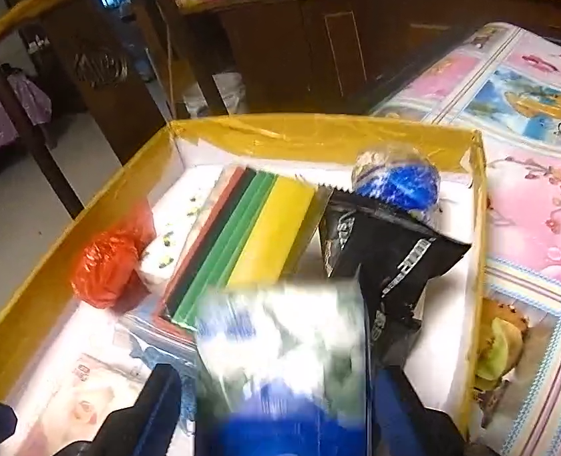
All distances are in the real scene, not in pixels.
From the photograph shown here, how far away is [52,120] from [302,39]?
283.8 cm

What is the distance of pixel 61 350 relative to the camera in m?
0.217

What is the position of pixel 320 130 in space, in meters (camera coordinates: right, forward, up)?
(0.027, 0.270, 0.065)

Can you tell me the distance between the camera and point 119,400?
15.7 cm

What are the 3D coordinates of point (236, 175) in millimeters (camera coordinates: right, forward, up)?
(-20, 187, 24)

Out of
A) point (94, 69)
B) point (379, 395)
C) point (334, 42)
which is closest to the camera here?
point (379, 395)

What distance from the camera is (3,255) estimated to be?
1978 mm

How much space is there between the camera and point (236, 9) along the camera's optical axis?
1.436 metres

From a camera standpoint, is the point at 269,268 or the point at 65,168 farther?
the point at 65,168

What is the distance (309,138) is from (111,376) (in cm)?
19.3

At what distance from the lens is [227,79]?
1868 mm

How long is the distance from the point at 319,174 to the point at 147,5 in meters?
1.955

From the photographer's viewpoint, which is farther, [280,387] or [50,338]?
[50,338]

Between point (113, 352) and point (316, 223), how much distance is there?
0.438 feet

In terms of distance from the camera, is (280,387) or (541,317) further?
(541,317)

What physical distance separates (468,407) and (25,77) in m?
3.759

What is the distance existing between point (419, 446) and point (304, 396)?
41 mm

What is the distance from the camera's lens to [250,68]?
1621mm

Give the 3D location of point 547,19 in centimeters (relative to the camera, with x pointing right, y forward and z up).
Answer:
(74.8, 86.9, 60.8)

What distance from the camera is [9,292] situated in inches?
66.46

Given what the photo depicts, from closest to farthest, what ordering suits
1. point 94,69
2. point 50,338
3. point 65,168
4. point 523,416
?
point 523,416
point 50,338
point 94,69
point 65,168

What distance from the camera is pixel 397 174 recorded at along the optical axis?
0.719 feet

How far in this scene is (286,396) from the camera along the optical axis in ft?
0.362
